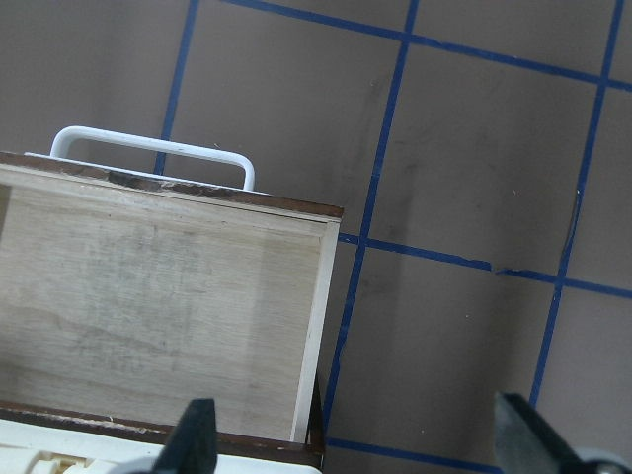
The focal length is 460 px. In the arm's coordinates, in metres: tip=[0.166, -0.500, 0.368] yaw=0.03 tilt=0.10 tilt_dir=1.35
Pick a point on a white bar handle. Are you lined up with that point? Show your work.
White bar handle: at (71, 133)
Going straight down, the gripper lands at: (327, 308)
Gap right in the picture ≈ -0.209 m
Gap up in the picture ≈ 0.149 m
Picture right, in the arm's axes = (cos(yaw), sin(yaw)) = (cos(0.03), sin(0.03)) = (1.000, 0.030)
Picture up, in the arm's axes = (-sin(yaw), cos(yaw)) = (-0.030, 1.000)
Move = gap right × picture right + gap up × picture up = -0.209 × (1.000, 0.030) + 0.149 × (-0.030, 1.000) = (-0.213, 0.143) m
Target = tip + move = (0.166, -0.500) + (-0.213, 0.143) = (-0.047, -0.357) m
Length of the move = √((-0.213)² + 0.143²) = 0.257 m
Lined up (within 0.02 m)? 0.257 ≥ 0.02, so no
